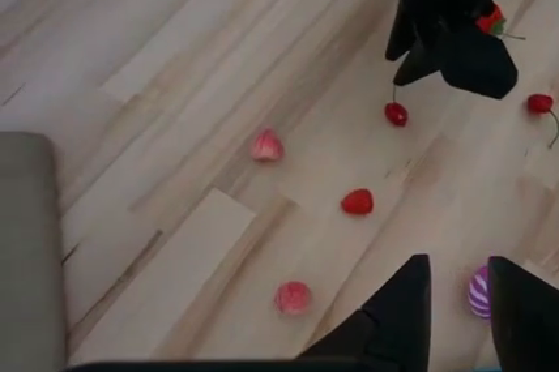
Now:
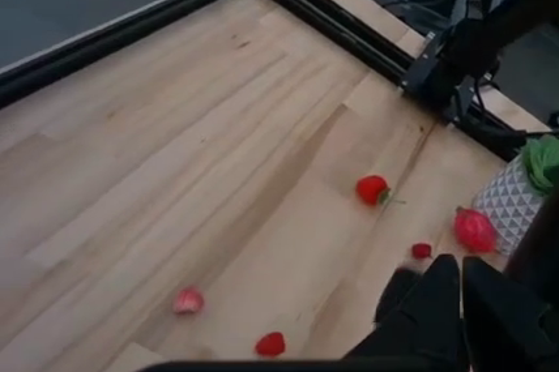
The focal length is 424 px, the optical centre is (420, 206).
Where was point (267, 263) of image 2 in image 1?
[353, 108]
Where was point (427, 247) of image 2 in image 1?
[547, 99]
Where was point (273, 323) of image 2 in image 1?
[360, 178]
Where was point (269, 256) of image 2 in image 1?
[356, 100]
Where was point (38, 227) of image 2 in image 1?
[108, 56]
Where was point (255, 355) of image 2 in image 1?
[341, 213]
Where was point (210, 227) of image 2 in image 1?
[289, 63]
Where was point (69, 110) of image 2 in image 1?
out of view
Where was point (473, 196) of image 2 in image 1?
out of view
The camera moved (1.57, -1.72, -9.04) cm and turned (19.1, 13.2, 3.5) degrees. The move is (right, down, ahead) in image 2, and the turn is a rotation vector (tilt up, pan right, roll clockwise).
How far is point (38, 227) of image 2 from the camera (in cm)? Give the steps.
Match in image 1: (108, 56)
Lens distortion: too large to triangulate
Depth ≈ 39.0 cm
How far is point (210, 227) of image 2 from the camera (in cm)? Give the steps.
Match in image 1: (289, 63)
Lens distortion: small
With the camera's turn undone = (289, 63) rotated by (-19.1, -13.2, -3.5) degrees = (177, 215)
Shift in x = 177 - 210 = -33 px
Pixels from centre = 177 - 420 = -243 px
Depth = (focal length · move right - pixels from centre · move ahead) / shift = (424 · 1.57 - (-243) · (-9.04)) / (-33) = (665.68 - 2196.72) / (-33) = -1531.04 / (-33) = 46.4 cm
